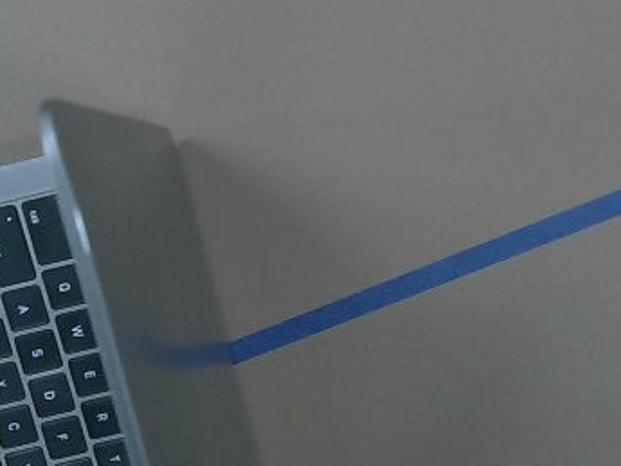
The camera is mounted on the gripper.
[request] Determine the distance from the point at (603, 256) to the point at (429, 430). Report lengths in cm.
[reply] 10.2
[request] Distance of the point at (603, 256) from the lens? Report lengths in cm.
[reply] 35.3
[request] Give the 3D distance separating the point at (74, 385) and the point at (233, 179). Report lengths in cm.
[reply] 10.5
[request] Please tell me the depth of the point at (74, 385) as seen from the camera. Report lengths in cm.
[reply] 32.2
[request] How much distance separates the camera from the point at (434, 306)? Report lengths in cm.
[reply] 35.0
[request] how far between the point at (434, 306) and the point at (508, 171)
Report lengths in cm.
[reply] 6.2
